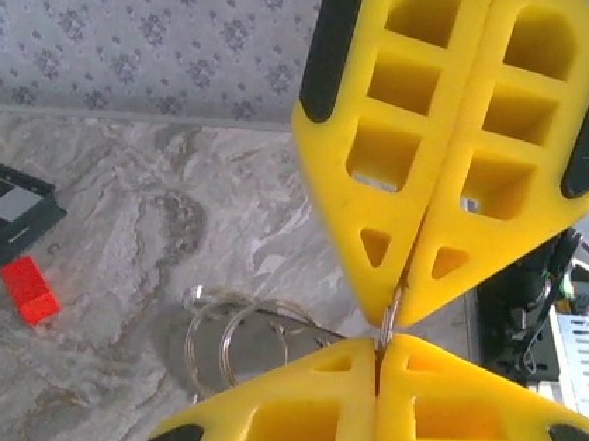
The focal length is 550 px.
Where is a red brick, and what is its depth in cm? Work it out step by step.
Location: (28, 291)
Edges: (12, 261), (45, 319)
Span in the image = √((45 - 12)² + (319 - 261)²) = 67 px
True span ≈ 6.7 cm
Distance = focal length × true span / span in the image = 550 × 6.7 / 67 = 55.0 cm
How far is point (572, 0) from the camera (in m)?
0.085
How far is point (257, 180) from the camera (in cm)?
67.9
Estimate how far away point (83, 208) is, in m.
0.632
